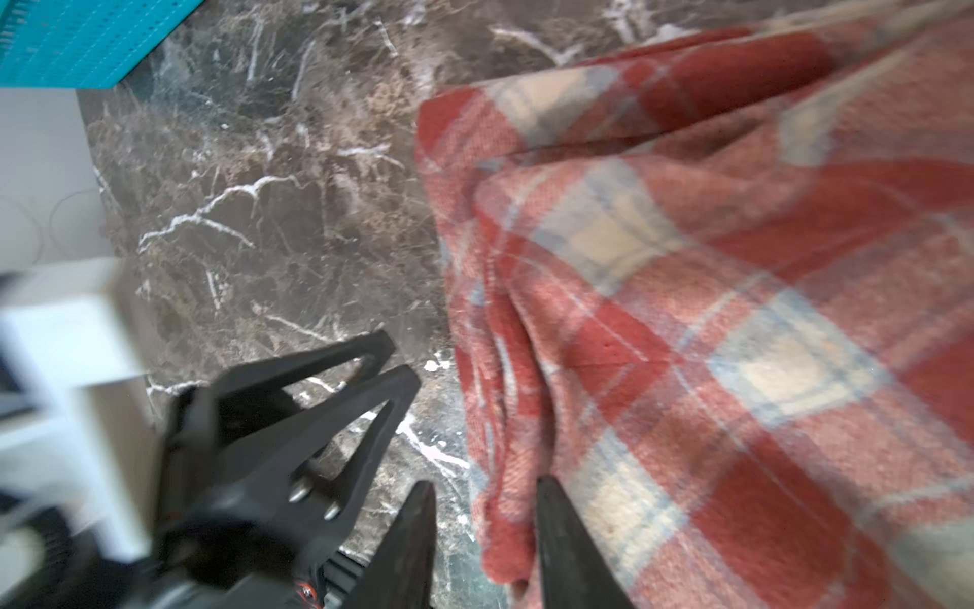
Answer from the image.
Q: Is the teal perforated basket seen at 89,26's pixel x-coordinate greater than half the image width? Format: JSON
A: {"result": "no"}
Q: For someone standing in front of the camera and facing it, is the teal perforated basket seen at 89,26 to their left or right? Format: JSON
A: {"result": "right"}
